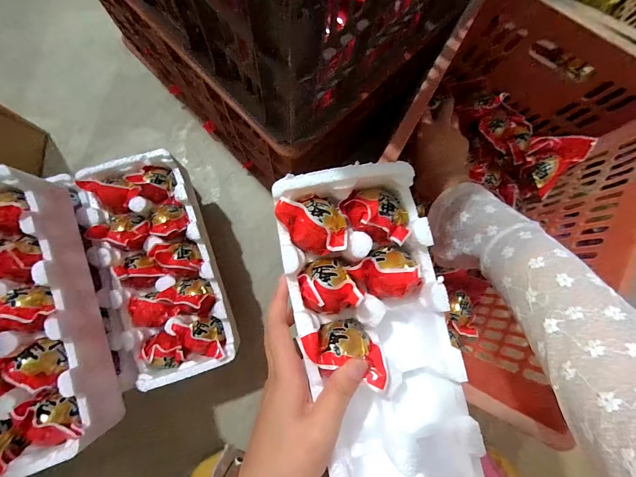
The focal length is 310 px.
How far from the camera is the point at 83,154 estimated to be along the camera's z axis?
53.6 centimetres

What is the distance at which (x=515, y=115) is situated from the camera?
0.516 meters

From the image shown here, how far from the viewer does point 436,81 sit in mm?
347

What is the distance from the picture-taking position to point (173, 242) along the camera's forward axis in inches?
16.47

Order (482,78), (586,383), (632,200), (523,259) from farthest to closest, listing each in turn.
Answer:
(482,78) > (632,200) > (523,259) > (586,383)

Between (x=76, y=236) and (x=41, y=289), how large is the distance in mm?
73

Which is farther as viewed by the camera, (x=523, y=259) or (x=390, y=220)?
(x=523, y=259)

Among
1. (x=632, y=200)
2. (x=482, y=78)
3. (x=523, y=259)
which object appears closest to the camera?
(x=523, y=259)

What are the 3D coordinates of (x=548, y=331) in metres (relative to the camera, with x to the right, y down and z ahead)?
(0.186, 0.075, 0.249)

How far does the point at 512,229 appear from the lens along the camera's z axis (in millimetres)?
314

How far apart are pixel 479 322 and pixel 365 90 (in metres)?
0.424

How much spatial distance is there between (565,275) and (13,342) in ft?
1.680

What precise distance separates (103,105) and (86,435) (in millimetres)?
540

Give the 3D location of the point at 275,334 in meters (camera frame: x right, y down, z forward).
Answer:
(-0.034, 0.076, 0.243)

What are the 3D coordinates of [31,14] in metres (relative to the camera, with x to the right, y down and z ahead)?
(-0.495, -0.387, 0.532)

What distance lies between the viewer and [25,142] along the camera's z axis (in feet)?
1.657

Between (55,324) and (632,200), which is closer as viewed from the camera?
(55,324)

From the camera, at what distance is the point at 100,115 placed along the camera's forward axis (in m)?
0.561

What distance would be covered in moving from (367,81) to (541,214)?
0.397 metres

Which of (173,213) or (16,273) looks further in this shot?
(173,213)

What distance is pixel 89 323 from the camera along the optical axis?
1.093 feet

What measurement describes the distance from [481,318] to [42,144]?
0.821 meters

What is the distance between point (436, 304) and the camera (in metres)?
0.245
